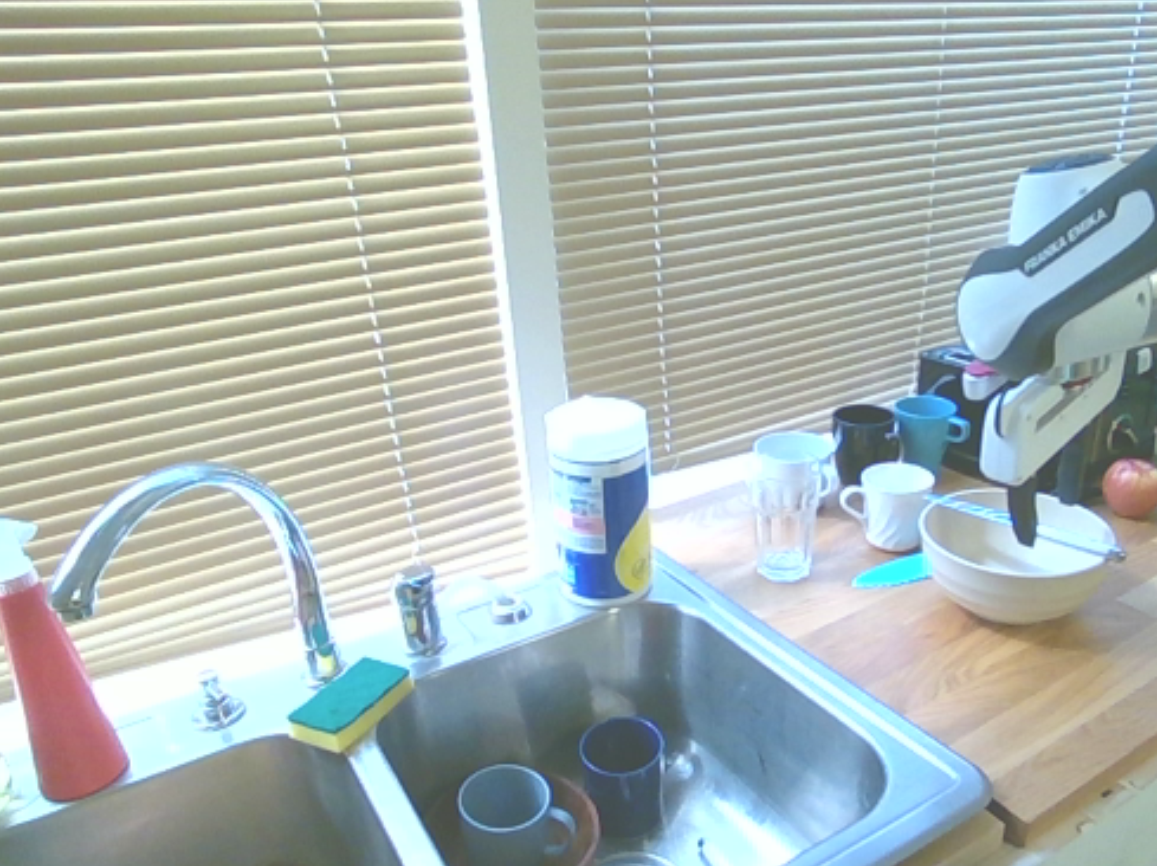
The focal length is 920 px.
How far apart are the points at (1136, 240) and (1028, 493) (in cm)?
34.2
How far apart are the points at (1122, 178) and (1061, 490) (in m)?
0.453
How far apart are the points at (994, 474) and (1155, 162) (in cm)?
33.4
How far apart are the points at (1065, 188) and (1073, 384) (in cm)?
17.5
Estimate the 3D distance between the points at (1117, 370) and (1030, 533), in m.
0.175
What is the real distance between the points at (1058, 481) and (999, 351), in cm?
31.4
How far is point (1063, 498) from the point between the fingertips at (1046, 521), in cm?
3.9
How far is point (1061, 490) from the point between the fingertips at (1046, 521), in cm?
4.1
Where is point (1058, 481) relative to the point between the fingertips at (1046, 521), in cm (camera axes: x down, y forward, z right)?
-3.9, 1.5, 1.8
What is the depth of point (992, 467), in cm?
78.7
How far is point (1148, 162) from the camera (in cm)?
50.8
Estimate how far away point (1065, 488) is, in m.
0.907
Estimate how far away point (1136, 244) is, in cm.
52.4
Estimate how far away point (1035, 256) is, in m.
0.602
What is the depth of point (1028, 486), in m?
0.817
